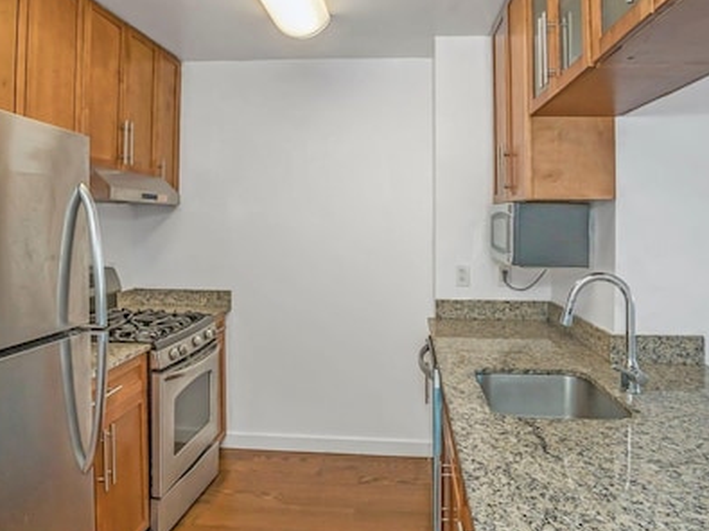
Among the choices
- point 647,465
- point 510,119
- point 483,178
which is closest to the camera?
point 647,465

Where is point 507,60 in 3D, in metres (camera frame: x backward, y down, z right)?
(-2.50, -0.92, 0.68)

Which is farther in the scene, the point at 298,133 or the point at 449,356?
the point at 298,133

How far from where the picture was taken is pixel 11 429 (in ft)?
4.30

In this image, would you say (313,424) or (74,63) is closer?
(74,63)

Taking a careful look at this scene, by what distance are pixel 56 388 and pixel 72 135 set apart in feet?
2.26

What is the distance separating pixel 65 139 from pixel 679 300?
6.66 ft

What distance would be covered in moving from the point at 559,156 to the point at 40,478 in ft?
6.33

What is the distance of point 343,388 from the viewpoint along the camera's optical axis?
3.39 metres

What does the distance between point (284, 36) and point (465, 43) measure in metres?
0.96

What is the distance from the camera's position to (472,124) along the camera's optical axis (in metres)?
2.96

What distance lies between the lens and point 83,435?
1.58m

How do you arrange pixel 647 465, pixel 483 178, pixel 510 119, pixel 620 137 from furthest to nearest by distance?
pixel 483 178 → pixel 510 119 → pixel 620 137 → pixel 647 465

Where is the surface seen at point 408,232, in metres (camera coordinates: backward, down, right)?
(-3.33, -0.20, 0.31)

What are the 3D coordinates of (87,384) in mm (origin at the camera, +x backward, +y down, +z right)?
(-1588, 338, -761)

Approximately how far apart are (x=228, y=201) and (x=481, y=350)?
1.88 m

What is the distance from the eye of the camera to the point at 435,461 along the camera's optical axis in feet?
7.56

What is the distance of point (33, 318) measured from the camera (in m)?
1.38

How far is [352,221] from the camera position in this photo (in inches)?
132

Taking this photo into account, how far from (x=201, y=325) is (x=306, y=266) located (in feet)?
2.55

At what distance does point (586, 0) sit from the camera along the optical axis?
143cm

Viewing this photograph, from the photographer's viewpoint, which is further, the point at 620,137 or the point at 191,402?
the point at 191,402

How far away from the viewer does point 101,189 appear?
100 inches
